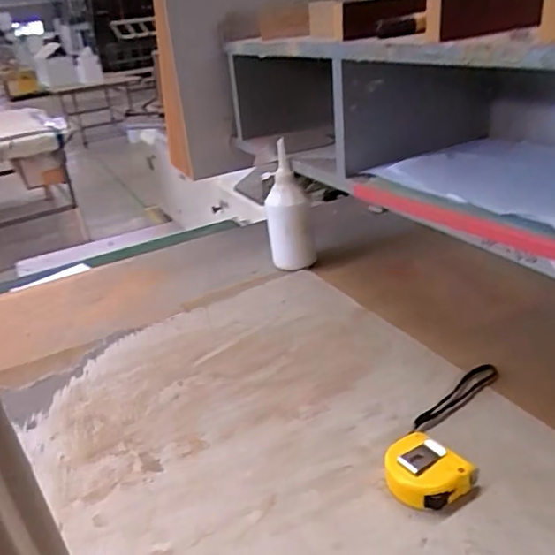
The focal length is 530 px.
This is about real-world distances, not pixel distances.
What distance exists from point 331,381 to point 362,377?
34 mm

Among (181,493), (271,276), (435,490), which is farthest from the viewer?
(271,276)

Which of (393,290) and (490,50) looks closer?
(490,50)

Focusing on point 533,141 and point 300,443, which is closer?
point 300,443

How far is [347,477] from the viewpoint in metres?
0.46

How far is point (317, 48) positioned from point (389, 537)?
55.3cm

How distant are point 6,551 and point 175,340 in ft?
1.75

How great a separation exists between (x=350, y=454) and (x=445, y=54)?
372mm

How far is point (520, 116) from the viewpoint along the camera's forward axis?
73.0 centimetres

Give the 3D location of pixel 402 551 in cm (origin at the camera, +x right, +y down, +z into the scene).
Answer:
(9.2, 20.3, 39.2)

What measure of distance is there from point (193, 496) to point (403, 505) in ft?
0.58

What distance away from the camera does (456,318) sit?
686 millimetres

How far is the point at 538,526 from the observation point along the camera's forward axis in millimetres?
402

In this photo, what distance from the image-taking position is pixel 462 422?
502 mm

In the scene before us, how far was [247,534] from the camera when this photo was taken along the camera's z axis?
42.2cm

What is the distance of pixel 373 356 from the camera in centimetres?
60.9

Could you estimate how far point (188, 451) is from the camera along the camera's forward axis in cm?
51.1

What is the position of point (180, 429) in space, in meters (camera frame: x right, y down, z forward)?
(-0.099, 0.155, 0.541)

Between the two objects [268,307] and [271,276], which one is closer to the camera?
[268,307]

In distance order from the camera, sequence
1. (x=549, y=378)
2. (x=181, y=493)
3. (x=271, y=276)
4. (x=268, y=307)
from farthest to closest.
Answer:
(x=271, y=276), (x=268, y=307), (x=549, y=378), (x=181, y=493)

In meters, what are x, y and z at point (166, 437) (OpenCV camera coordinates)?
(-0.111, 0.160, 0.532)

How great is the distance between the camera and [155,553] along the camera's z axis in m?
0.41

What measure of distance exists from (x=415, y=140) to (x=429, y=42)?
29.6 cm
